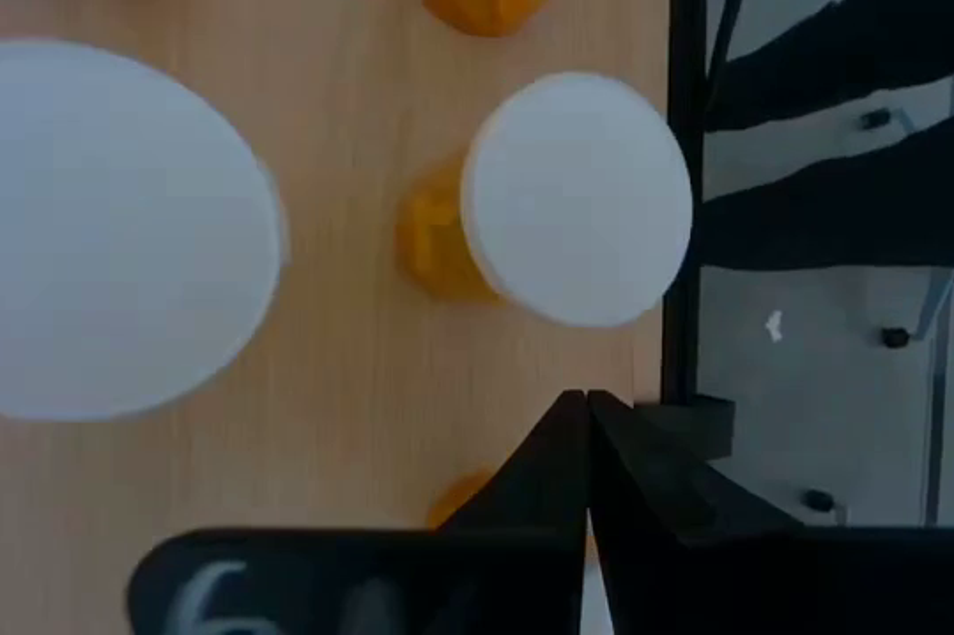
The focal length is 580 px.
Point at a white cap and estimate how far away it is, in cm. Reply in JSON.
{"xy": [576, 193], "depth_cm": 9.8}
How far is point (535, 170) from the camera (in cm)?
9.5
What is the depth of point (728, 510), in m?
0.06
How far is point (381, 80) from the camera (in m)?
0.16
